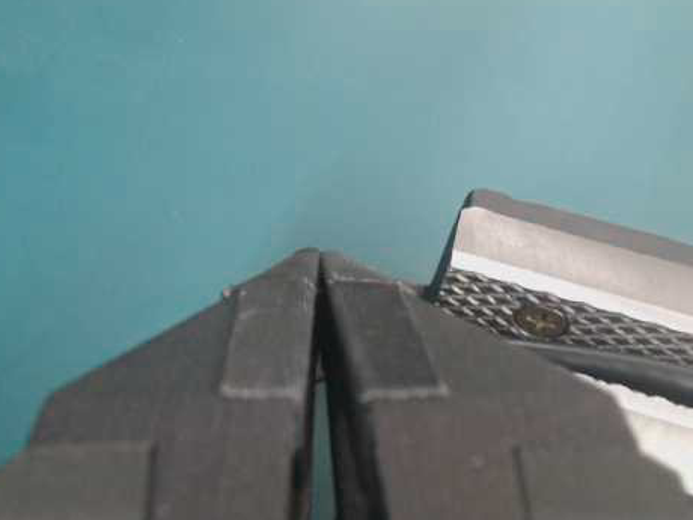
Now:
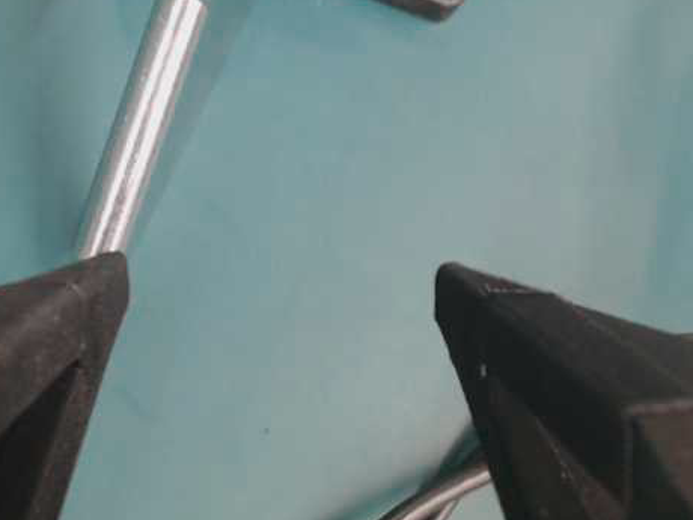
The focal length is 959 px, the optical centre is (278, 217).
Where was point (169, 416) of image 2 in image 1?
out of view
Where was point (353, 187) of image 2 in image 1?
out of view
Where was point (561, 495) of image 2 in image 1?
on the gripper
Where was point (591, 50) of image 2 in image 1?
out of view
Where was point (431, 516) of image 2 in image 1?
out of view
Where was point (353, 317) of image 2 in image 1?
out of view
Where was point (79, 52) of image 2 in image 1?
out of view
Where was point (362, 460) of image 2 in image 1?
out of view
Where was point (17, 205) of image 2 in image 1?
out of view
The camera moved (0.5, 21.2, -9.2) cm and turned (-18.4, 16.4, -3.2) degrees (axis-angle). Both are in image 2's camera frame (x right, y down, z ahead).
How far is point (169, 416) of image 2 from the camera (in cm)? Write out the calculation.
Match in image 1: out of view, so can't triangulate
Depth ~ 21.6 cm
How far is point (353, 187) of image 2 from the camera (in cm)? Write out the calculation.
Match in image 1: out of view, so can't triangulate
Depth ~ 25.4 cm
